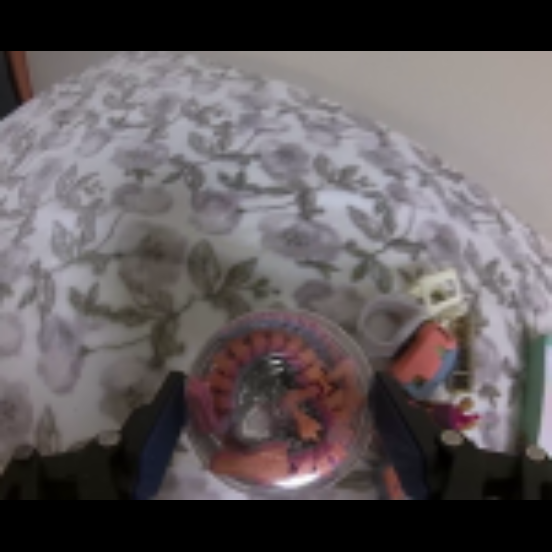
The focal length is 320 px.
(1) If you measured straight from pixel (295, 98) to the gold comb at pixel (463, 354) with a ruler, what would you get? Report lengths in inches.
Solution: 16.5 inches
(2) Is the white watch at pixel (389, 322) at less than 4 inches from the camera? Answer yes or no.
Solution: no
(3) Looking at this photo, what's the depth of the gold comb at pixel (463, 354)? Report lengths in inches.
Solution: 9.4 inches
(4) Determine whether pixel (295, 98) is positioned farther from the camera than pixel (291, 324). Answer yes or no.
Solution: yes
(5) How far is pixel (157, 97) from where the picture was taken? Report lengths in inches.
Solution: 15.7 inches
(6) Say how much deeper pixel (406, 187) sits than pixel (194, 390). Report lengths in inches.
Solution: 10.3 inches
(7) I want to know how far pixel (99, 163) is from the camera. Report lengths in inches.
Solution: 12.3 inches
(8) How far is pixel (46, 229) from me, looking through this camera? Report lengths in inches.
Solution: 10.1 inches
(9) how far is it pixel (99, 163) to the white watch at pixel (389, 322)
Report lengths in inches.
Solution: 14.0 inches
